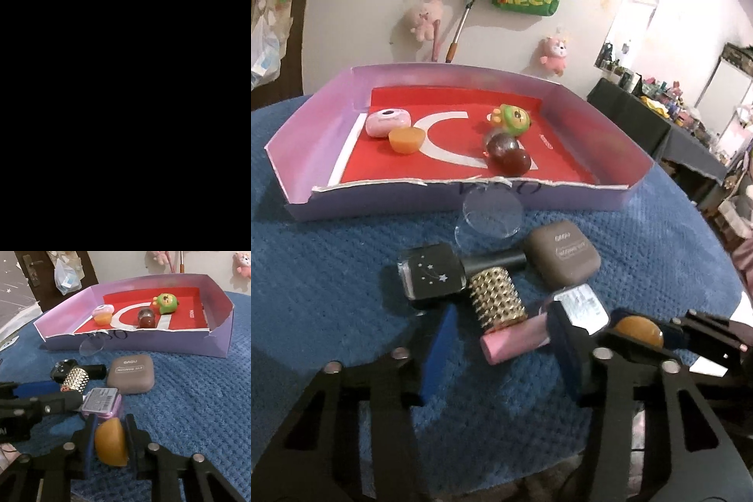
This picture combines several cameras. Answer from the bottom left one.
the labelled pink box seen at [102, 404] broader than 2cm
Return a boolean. true
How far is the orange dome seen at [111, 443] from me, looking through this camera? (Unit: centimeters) 8.9
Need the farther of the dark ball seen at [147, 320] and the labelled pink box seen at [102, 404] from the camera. dark ball
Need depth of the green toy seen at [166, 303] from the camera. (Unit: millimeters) 238
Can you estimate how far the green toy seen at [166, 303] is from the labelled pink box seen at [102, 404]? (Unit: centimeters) 22.4
